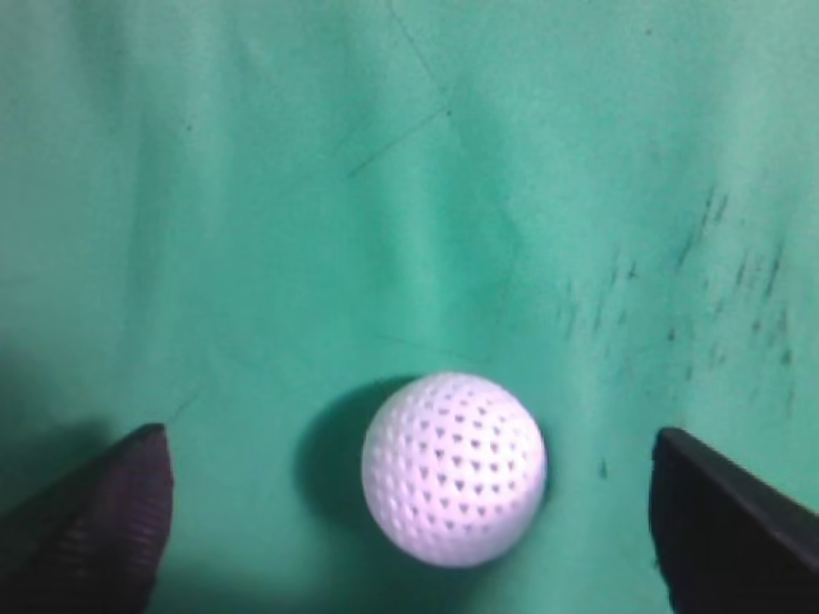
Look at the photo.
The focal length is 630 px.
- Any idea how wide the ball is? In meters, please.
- ~0.042 metres
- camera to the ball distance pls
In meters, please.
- ~0.132 metres
